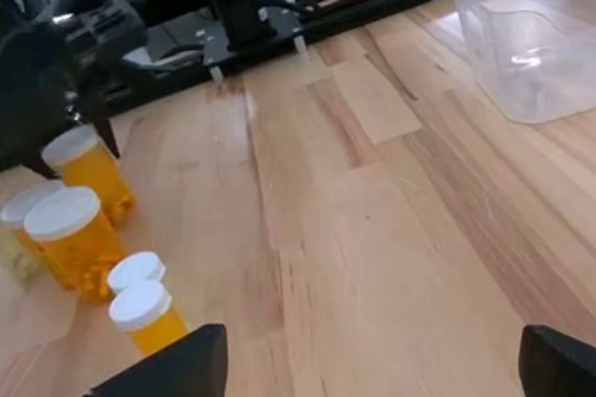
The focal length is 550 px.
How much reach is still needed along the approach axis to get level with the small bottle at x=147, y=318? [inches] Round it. 5
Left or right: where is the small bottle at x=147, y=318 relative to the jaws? left
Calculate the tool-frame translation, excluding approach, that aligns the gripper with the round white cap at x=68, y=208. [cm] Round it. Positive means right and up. -17, -4
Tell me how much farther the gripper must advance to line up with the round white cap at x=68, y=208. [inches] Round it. 9
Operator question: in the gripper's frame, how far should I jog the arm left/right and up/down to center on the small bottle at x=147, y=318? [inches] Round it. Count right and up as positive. -4, -2
